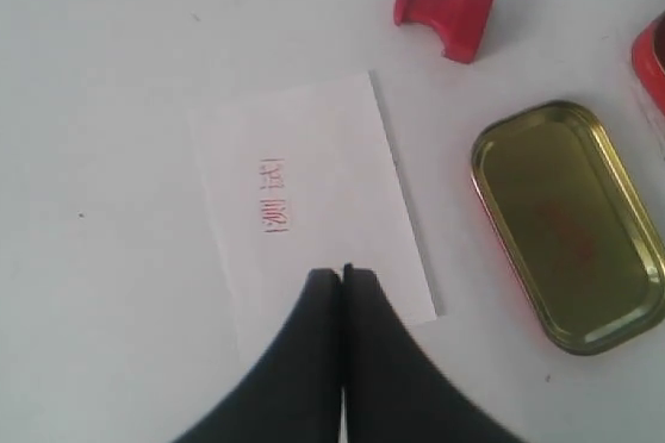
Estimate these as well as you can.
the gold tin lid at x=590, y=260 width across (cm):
8.5
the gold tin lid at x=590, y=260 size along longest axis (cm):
13.7
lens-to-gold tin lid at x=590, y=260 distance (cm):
33.5
